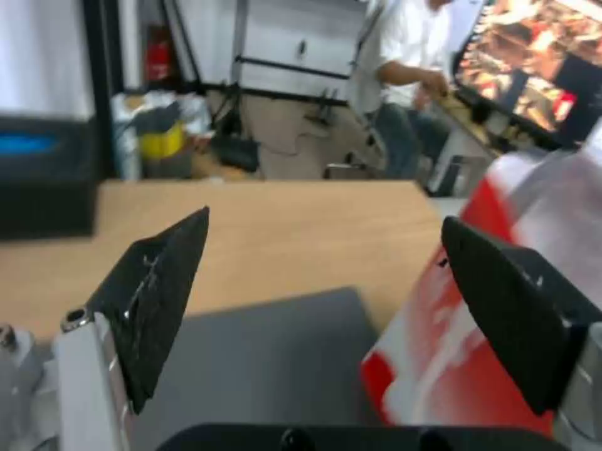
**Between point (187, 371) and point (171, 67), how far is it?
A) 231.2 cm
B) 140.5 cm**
A

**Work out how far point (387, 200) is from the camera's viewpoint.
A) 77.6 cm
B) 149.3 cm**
A

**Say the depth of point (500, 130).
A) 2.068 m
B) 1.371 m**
B

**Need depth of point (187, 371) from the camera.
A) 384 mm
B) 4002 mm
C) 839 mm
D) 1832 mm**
A

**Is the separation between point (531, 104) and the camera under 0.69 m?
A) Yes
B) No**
B

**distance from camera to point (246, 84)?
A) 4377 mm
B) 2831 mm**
B

